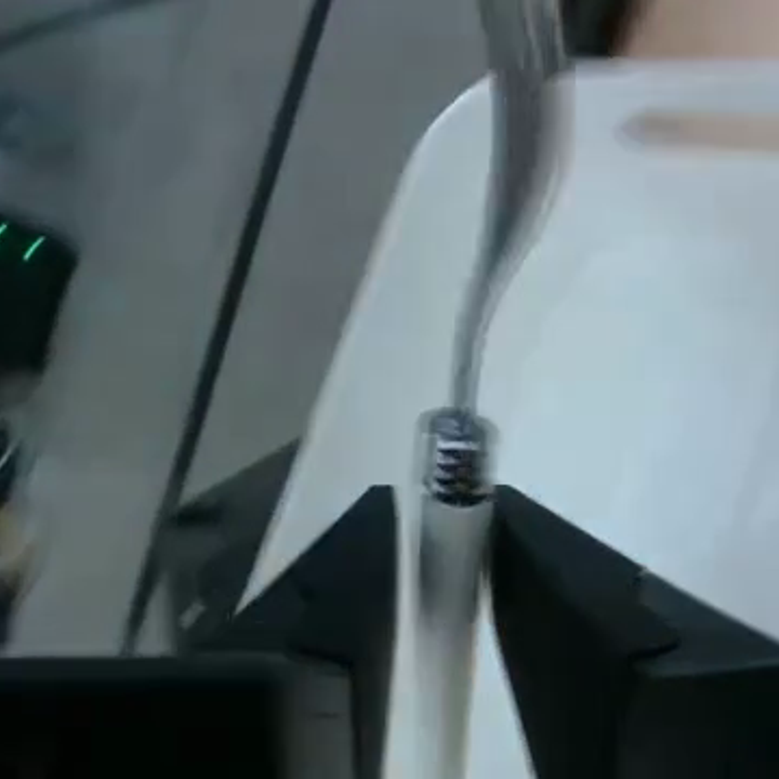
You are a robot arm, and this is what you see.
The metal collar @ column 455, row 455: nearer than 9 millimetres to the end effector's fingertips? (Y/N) N
